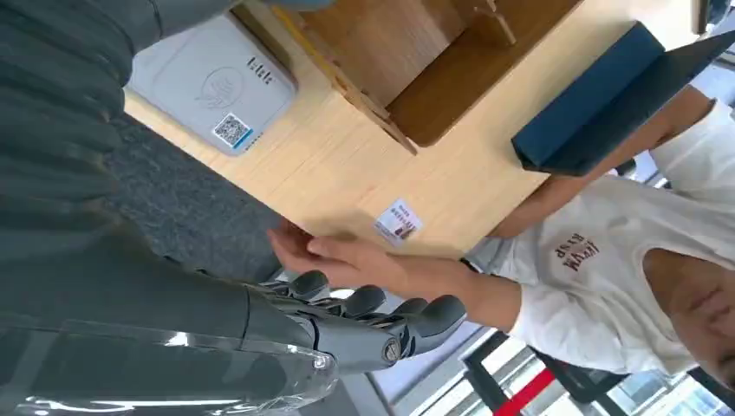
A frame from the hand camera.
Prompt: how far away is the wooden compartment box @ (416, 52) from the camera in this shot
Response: 11.4 in.

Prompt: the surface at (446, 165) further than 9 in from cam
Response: Yes.

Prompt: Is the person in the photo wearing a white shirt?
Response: Yes, the person is wearing a white shirt.

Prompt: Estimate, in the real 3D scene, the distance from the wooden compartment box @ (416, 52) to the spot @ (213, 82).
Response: 6.0 in.

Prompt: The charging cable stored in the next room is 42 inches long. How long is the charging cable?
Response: The charging cable is 42 inches long.

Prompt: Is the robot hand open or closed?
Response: The robot hand looks open, with its fingers extended rather than closed into a fist.

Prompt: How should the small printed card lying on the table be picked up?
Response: Slide it to the table's edge and pinch it gently by its sides so it doesn't bend.

